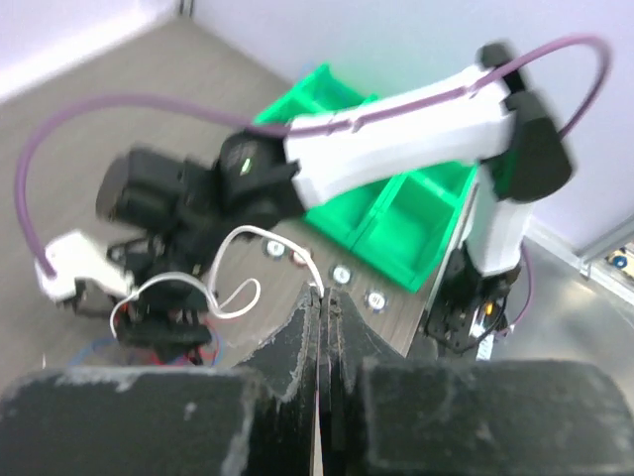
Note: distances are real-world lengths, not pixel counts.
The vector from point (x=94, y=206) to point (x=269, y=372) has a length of 0.605 metres.
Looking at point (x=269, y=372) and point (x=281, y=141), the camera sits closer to point (x=269, y=372).
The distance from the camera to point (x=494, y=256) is 0.548 metres.
